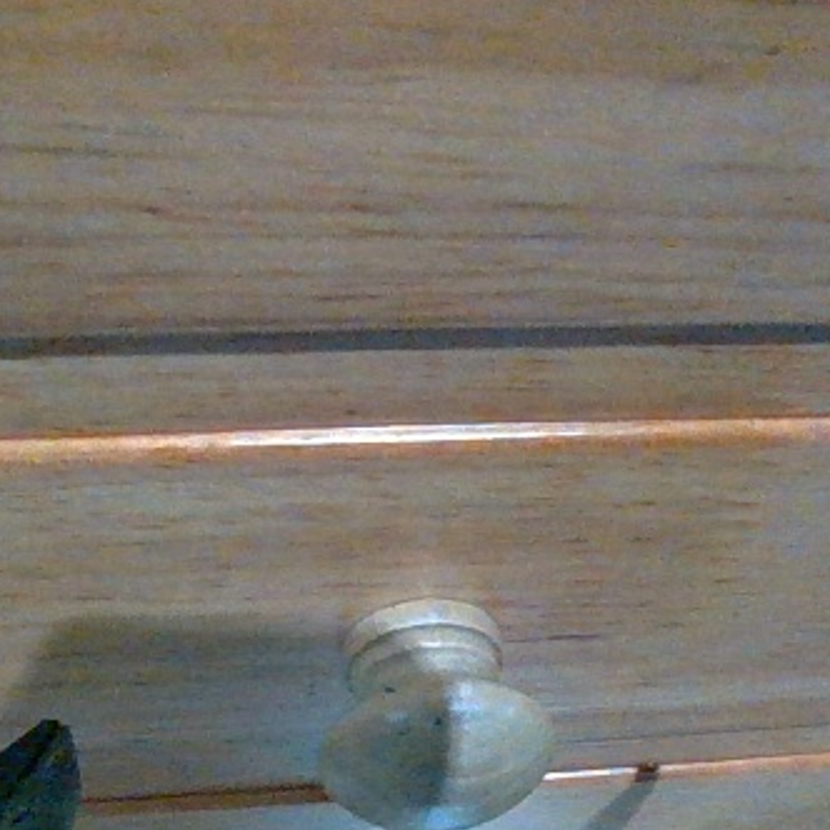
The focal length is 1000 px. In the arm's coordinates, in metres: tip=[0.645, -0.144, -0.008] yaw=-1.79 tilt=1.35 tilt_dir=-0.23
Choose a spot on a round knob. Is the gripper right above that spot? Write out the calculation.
Round knob: pixel (441, 743)
Going straight down, the gripper lands at: (468, 766)
Error right in the image ≈ -0.003 m
Error up in the image ≈ -0.003 m
Image right, in the arm's axes = (cos(yaw), sin(yaw)) = (cos(-1.79), sin(-1.79)) = (-0.217, -0.976)
Image up, in the arm's axes = (-sin(yaw), cos(yaw)) = (0.976, -0.217)
Move = error right * image right + error up * image up = -0.003 * (-0.217, -0.976) + (-0.003) * (0.976, -0.217) = (-0.002, 0.004) m
New position = tip + move = (0.645, -0.144) + (-0.002, 0.004) = (0.643, -0.140) m
Length of the move = sqrt((-0.002)^2 + 0.004^2) = 0.004 m
Lined up (within 0.02 m)? 0.004 < 0.02, so yes
